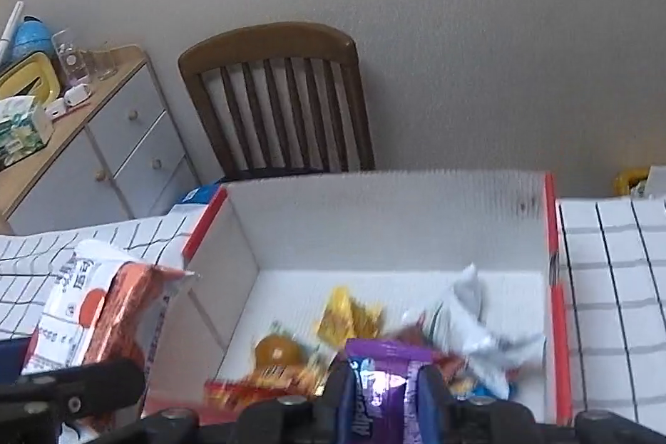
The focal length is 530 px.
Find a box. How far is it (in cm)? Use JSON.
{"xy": [268, 248], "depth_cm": 48.4}
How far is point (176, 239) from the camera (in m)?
0.548
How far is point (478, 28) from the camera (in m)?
1.028
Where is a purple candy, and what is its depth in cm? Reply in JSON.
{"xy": [383, 432], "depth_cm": 12.9}
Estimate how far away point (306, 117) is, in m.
1.160
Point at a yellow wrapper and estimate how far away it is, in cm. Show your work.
Pixel: (347, 319)
Opposite edges: (334, 349), (360, 303)
Span in pixels = sqrt((360 - 334)^2 + (349 - 303)^2) = 53 px
Physical span: about 4.1 cm
Depth = focal length * physical span / span in pixels = 530 * 4.1 / 53 = 41.0 cm
